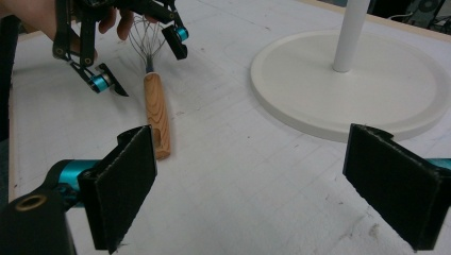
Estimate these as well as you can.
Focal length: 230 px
[request] Scrolling through this picture from its lower end, which of the whisk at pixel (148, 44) or the handle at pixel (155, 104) do you come across first?
[reply] the handle
[request] To touch the whisk, would the camera have to travel farther than the handle is from it?
[reply] yes
[request] If this picture were projected onto a screen, which side would the handle be on for the audience in front: left or right?
[reply] left
[request] Suppose the lens is sharp at the distance of the handle. Is the whisk blurry from being in front of the focus or behind the focus?
[reply] behind the focus
[request] Suppose you stand behind the camera facing the same way. Which shoulder, left or right, is the whisk closer to?
[reply] left
